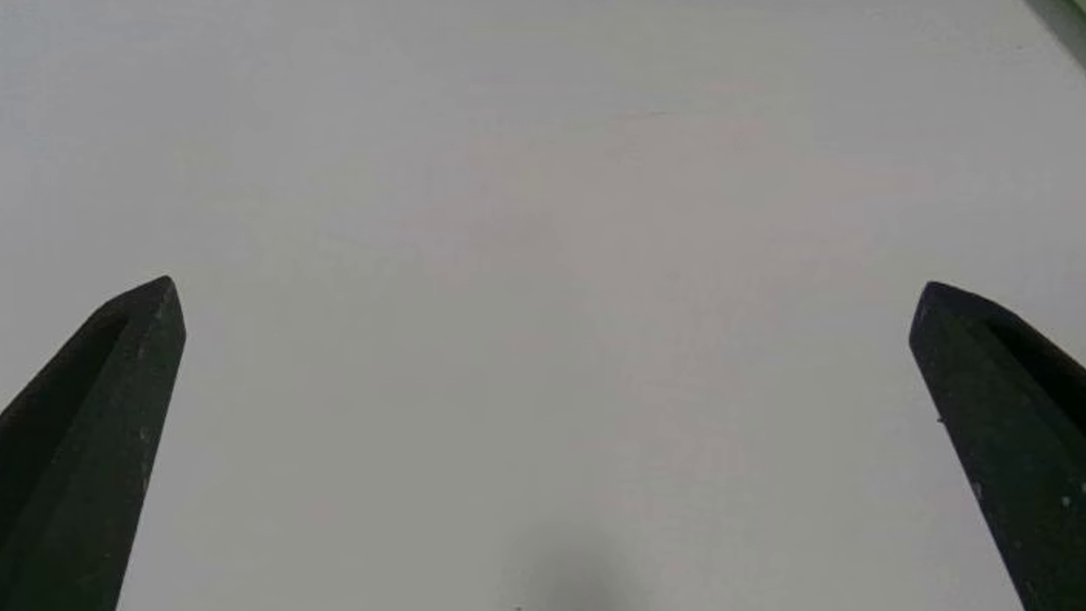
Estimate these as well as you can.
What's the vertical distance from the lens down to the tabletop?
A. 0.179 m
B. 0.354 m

A

